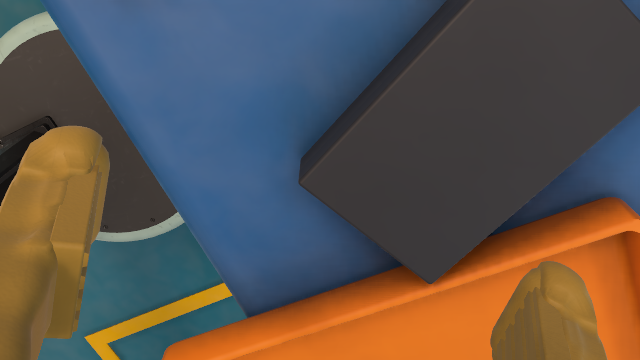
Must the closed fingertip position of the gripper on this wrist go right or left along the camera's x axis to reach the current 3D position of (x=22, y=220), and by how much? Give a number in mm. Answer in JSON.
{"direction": "left", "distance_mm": 51}

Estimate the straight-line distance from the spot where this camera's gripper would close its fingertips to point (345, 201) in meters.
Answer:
0.125

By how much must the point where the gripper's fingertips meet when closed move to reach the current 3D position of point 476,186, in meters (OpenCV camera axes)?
(0.075, -0.013, 0.120)

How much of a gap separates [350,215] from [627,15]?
0.475 feet

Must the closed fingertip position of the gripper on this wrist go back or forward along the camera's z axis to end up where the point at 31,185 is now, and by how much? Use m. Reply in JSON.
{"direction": "back", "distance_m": 0.031}

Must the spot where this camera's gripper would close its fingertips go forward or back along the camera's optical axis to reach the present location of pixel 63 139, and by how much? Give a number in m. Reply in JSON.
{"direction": "back", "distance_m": 0.023}

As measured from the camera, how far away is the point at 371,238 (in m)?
0.268

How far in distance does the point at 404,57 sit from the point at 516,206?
89 millimetres

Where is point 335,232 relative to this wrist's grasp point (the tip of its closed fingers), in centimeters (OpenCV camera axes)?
(1.0, 1.3, 16.7)

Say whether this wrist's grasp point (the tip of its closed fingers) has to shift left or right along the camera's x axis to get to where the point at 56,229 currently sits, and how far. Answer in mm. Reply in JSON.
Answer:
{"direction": "left", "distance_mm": 44}

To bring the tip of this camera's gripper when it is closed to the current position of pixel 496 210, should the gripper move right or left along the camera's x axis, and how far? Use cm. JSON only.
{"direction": "right", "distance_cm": 8.6}

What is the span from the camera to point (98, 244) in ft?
4.101

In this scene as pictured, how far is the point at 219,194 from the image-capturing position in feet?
0.959

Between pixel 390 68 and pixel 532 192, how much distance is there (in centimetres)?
8.9

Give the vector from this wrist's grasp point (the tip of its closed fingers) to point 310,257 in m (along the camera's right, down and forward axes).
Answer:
(-0.004, 0.028, 0.174)

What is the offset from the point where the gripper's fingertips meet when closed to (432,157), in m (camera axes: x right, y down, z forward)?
(0.053, -0.026, 0.114)

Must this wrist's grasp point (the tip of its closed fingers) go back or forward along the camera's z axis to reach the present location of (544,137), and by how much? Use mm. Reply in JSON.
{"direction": "forward", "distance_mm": 110}

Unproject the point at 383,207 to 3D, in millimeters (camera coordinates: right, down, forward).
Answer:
(30, 13, 261)

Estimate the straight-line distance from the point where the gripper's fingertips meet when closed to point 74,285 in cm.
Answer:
5.8

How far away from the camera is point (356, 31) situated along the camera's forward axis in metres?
0.255
